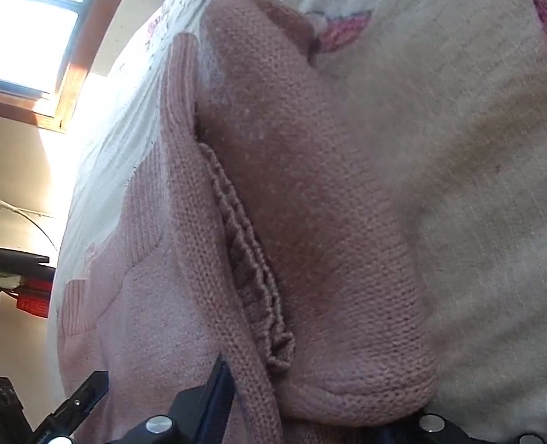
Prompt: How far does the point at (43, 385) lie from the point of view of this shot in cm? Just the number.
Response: 176.7

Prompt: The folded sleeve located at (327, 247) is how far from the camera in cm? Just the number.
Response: 8.8

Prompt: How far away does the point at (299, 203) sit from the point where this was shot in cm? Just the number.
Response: 9.3

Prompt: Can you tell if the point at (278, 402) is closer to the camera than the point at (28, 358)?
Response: Yes.

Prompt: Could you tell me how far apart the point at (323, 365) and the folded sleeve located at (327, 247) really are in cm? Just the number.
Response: 3.2

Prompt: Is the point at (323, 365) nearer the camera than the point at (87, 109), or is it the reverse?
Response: point at (323, 365)

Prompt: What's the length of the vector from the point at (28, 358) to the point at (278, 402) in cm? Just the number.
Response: 253.3

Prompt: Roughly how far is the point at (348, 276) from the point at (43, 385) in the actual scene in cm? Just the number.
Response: 254.5

